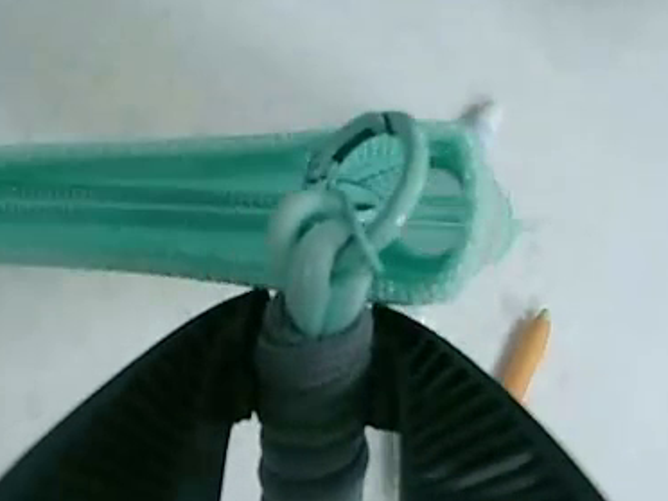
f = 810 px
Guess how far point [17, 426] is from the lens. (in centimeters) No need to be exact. approximately 31 centimeters
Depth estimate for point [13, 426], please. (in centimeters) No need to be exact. approximately 31 centimeters
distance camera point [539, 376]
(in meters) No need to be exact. approximately 0.42 meters
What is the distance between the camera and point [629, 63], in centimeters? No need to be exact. approximately 43 centimeters
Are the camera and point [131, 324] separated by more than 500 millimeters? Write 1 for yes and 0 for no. 0
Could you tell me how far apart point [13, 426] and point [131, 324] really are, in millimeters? approximately 56 millimeters
